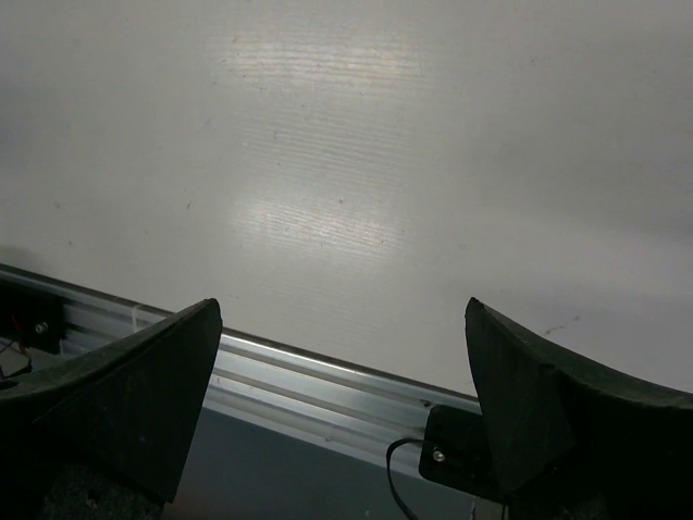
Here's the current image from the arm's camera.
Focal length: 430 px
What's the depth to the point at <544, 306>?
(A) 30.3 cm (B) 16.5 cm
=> (A) 30.3 cm
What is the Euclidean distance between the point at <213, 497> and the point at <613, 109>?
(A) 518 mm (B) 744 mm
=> (A) 518 mm
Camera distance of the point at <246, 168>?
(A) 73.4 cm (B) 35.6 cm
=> (B) 35.6 cm
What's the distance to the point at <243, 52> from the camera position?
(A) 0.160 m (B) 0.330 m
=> (B) 0.330 m
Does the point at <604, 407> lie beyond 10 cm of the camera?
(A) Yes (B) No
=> (B) No
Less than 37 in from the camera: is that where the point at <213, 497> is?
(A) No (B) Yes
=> (B) Yes
